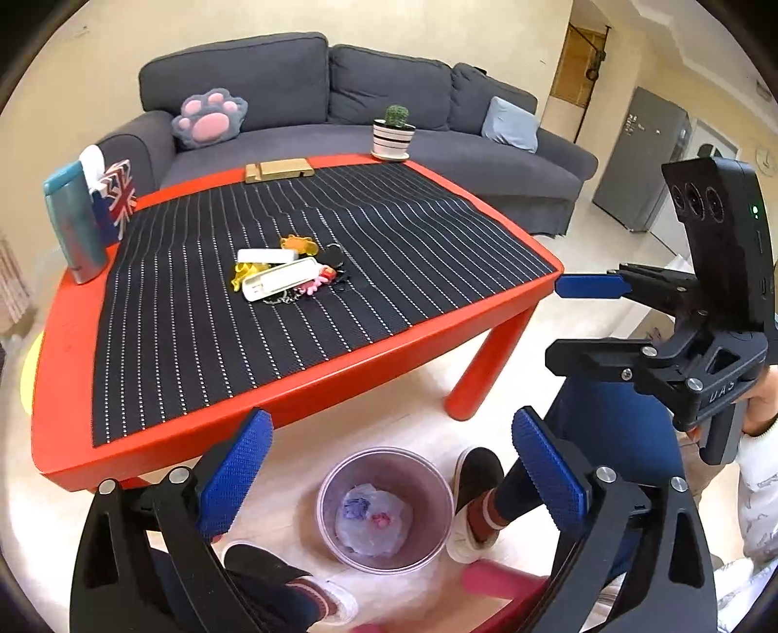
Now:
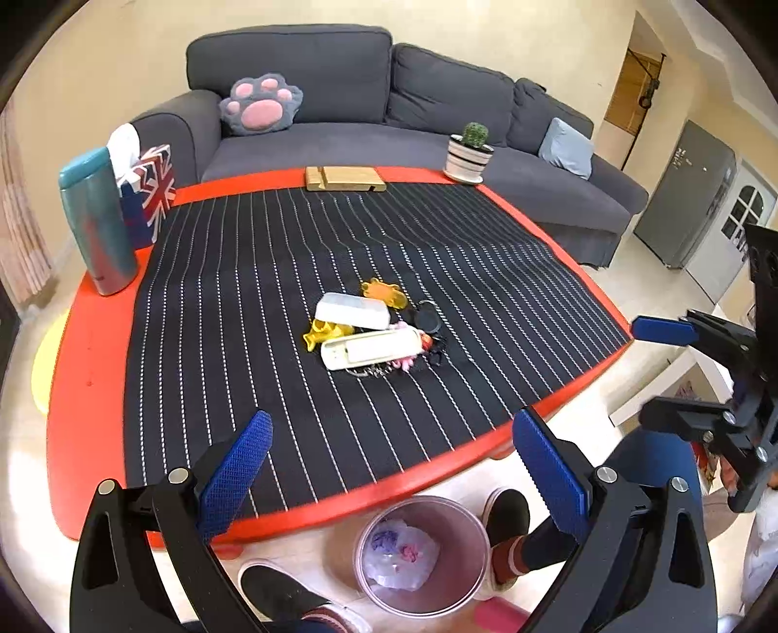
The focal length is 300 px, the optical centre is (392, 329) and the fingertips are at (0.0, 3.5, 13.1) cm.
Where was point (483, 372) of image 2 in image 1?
[385, 295]
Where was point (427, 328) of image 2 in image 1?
[332, 264]
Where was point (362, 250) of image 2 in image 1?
[284, 217]
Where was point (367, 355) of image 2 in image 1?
[277, 285]
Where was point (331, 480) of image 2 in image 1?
[245, 381]
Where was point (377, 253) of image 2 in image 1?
[297, 218]
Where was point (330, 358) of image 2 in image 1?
[250, 292]
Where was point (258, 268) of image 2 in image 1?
[201, 243]
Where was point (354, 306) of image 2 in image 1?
[268, 252]
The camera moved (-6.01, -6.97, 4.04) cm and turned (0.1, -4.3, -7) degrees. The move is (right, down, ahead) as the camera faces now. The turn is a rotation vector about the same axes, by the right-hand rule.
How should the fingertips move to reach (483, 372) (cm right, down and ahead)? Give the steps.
Match in image 1: (385, 295)
Lens distortion: small
With the camera's turn undone = (385, 295) rotated by (-0.1, 4.3, 7) degrees = (412, 296)
Disparity in y = 296 - 372 = -76 px
Pixels from centre = 296 - 329 = -33 px
Depth = (focal length * move down - pixels from centre * move ahead) / disparity = (300 * (-6.97) - (-33) * 4.04) / (-76) = (-2091 - (-133.32)) / (-76) = -1957.68 / (-76) = 25.8 cm
Right of the camera ~ 8.1 cm
Down from the camera ~ 3.8 cm
Offset = (right, down, depth) - fingertips = (8.1, 3.8, 25.8) - (0.0, 3.5, 13.1) = (8.1, 0.3, 12.7) cm
Between the fingers? no
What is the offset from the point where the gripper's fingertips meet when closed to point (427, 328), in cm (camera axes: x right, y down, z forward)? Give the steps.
Match in image 1: (332, 264)
Lens distortion: small
With the camera's turn undone = (332, 264) rotated by (-0.1, 4.3, 7) degrees = (363, 260)
Disparity in y = 260 - 328 = -68 px
Pixels from centre = 260 - 329 = -69 px
Depth = (focal length * move down - pixels from centre * move ahead) / disparity = (300 * (-6.97) - (-69) * 4.04) / (-68) = (-2091 - (-278.76)) / (-68) = -1812.24 / (-68) = 26.7 cm
Right of the camera = (x - centre x) * depth / focal length = (427 - 392) * 26.7 / 300 = 3.1 cm
Down from the camera = (y - centre y) * depth / focal length = (328 - 329) * 26.7 / 300 = -0.1 cm
Offset = (right, down, depth) - fingertips = (3.1, -0.1, 26.7) - (0.0, 3.5, 13.1) = (3.1, -3.6, 13.6) cm
Between the fingers? no
